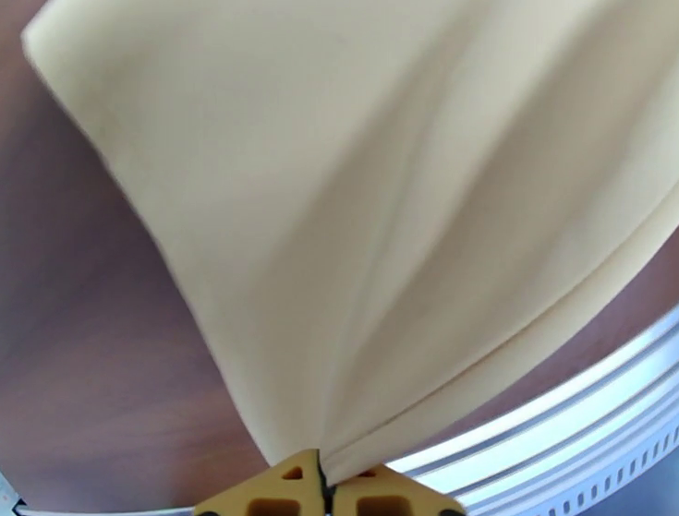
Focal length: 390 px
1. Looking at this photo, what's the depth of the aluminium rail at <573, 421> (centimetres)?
approx. 15.9 centimetres
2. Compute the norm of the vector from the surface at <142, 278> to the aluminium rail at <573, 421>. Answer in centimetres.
approx. 22.0 centimetres
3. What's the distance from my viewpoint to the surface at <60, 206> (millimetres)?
approx. 146 millimetres
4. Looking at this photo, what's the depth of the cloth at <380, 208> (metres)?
approx. 0.137 metres
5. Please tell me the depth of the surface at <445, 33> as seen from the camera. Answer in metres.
approx. 0.118 metres
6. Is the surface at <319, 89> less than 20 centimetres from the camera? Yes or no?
yes
